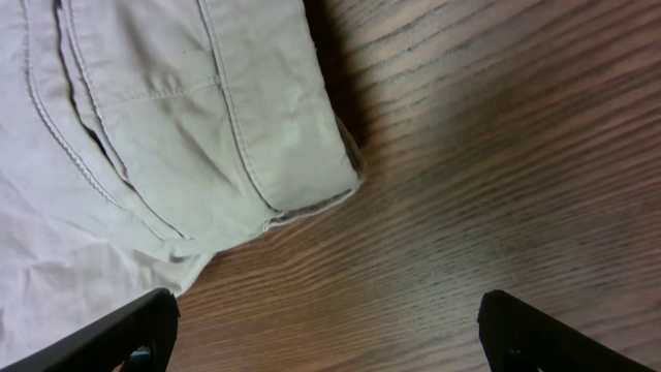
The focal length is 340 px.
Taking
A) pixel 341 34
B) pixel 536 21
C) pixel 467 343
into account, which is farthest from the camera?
pixel 467 343

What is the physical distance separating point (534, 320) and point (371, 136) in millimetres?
110

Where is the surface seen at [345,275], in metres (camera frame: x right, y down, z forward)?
(0.010, 0.052, 0.193)

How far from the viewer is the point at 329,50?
160 mm

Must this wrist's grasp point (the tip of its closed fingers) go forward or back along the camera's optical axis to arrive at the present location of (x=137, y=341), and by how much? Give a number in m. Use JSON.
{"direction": "back", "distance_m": 0.018}

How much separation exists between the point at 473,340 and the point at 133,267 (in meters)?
0.229

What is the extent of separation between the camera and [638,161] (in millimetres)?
133

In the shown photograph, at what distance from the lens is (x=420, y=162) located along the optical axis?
0.161 metres

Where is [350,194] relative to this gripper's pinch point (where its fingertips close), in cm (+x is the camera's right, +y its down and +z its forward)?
(1.2, -3.0, 7.7)

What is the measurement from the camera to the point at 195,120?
0.171 m

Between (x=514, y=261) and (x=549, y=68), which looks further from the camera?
(x=514, y=261)

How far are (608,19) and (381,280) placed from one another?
15.0cm

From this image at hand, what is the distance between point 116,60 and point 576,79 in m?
0.221

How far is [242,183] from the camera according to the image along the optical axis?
0.555 ft

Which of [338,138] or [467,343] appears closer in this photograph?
[338,138]

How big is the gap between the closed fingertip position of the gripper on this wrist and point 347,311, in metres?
0.113

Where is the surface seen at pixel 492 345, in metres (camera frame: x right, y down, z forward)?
(0.043, 0.043, 0.088)

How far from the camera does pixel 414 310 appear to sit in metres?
0.185

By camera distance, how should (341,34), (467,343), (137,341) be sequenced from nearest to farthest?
(137,341)
(341,34)
(467,343)

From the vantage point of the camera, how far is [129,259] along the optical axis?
24.0cm

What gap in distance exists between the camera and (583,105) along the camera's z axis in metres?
0.133

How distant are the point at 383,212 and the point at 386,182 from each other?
0.64 inches

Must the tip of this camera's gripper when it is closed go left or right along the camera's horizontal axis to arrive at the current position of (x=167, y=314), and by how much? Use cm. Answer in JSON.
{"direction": "left", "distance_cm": 4.3}

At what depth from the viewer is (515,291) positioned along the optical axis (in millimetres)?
164

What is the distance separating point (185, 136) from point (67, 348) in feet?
0.419

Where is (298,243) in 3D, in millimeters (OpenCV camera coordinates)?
(-17, 34, 197)

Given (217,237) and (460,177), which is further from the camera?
(217,237)
